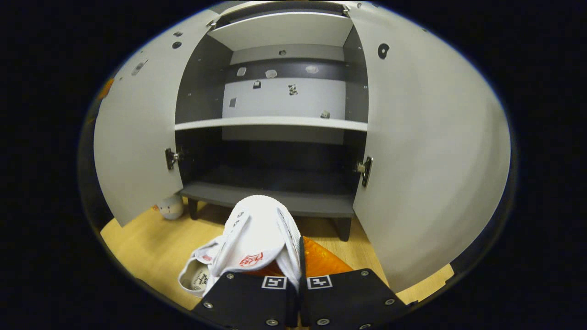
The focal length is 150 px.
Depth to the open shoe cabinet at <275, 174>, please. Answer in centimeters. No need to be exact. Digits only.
48

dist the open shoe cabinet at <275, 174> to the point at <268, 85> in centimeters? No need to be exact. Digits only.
40

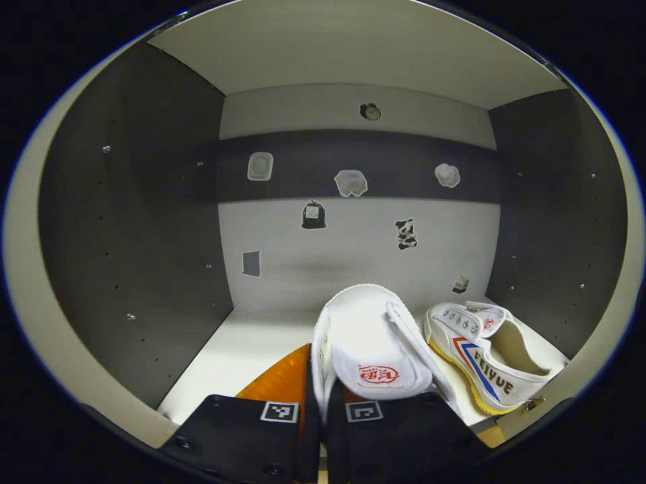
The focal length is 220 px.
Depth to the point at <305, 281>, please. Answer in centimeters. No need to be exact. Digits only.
34

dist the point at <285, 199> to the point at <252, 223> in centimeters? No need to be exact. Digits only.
7

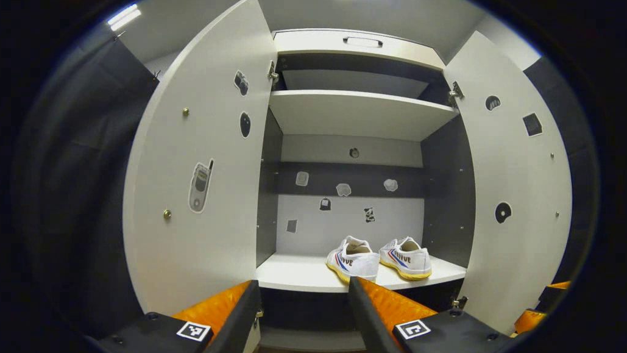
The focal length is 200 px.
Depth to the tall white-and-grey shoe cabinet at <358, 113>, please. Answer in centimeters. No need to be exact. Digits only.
49

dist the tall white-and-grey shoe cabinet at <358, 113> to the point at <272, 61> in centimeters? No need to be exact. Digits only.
27

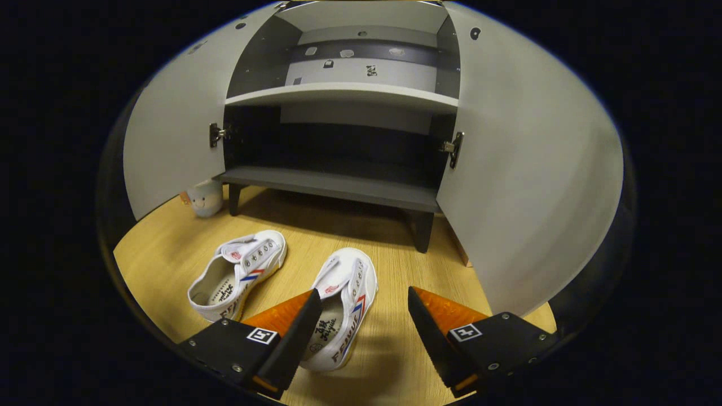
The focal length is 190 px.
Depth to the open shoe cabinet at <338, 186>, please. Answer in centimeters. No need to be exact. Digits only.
32

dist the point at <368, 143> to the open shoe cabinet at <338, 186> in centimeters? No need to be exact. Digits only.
27

